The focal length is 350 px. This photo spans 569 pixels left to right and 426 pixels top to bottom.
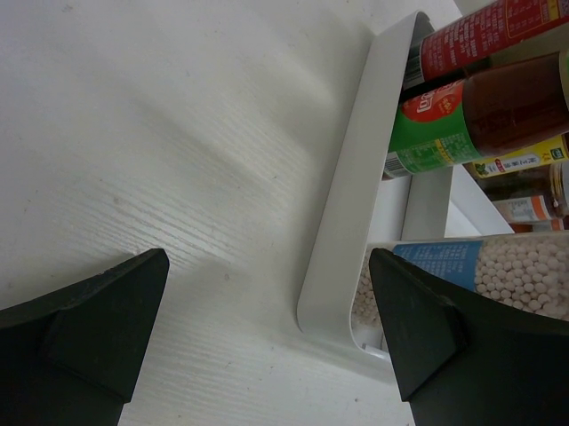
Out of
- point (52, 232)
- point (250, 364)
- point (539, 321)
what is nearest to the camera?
point (539, 321)

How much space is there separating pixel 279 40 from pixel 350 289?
0.169 metres

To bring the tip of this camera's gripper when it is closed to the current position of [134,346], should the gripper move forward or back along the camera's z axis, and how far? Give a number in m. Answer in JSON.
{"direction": "back", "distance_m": 0.032}

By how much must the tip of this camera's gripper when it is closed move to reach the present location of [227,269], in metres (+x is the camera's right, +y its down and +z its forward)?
(-0.022, 0.011, 0.037)

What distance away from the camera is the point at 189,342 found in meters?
0.168

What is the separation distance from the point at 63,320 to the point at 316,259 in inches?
6.15

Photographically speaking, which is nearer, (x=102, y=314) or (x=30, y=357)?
(x=30, y=357)

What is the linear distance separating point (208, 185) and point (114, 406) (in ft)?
0.364

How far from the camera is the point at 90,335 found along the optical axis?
0.091m

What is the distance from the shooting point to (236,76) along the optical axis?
205 millimetres

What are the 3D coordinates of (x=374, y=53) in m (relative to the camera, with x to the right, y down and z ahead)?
(0.080, -0.136, 0.285)

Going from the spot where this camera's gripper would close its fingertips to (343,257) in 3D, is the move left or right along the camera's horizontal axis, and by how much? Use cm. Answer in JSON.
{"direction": "right", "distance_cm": 4.3}

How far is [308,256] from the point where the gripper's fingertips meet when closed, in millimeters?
80

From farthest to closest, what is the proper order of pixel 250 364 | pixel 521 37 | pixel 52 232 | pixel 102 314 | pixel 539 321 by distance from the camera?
pixel 521 37
pixel 250 364
pixel 52 232
pixel 102 314
pixel 539 321

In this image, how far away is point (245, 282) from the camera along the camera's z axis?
0.193m

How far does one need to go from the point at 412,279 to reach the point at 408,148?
15.2 cm

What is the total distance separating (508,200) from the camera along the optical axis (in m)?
0.364

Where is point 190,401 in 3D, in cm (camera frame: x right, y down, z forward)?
(-4.2, 8.8, 16.5)

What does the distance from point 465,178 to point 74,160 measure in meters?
0.316

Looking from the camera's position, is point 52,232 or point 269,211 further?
point 269,211

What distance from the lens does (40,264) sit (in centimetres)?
13.4

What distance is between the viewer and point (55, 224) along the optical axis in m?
0.139

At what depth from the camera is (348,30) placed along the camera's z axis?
28.4 cm

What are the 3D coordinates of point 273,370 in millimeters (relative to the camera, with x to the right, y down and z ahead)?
(-3, 87, 198)

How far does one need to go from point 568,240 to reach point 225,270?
6.22 inches

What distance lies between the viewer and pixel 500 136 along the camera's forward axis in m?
0.196

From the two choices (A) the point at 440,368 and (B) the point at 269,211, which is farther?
(B) the point at 269,211
